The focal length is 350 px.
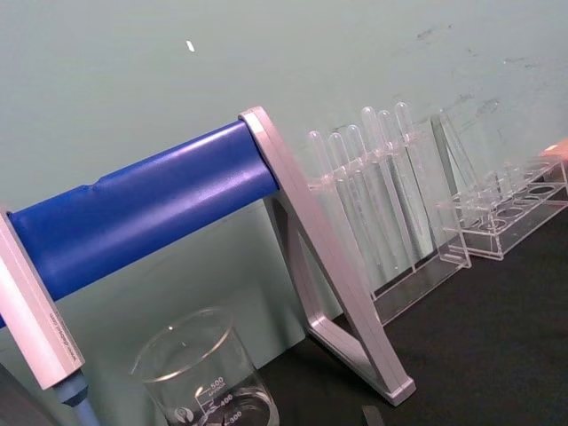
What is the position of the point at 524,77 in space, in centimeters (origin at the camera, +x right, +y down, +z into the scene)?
(43.9, -24.0, 63.8)

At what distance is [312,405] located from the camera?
0.371m

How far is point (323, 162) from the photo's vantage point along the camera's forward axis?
492mm

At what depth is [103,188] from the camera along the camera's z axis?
244 millimetres

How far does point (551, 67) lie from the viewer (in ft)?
2.177

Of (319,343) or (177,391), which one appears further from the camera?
(319,343)

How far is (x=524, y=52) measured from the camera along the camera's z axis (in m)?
0.633

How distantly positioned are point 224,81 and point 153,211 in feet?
0.824

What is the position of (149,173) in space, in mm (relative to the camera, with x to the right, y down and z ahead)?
(-99, -25, 253)

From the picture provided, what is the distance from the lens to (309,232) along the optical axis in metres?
0.296

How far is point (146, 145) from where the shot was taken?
41.3cm

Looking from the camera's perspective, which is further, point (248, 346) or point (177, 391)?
point (248, 346)

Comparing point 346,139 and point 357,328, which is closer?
point 357,328

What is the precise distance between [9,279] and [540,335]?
446mm

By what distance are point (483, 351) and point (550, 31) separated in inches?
25.30

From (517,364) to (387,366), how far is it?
12.4cm

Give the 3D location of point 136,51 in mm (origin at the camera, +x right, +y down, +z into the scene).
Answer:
(-173, -181, 402)

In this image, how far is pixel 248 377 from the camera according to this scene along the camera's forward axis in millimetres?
318

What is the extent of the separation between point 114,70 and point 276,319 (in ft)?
1.206

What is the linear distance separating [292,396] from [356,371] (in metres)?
0.081

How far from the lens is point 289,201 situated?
288mm
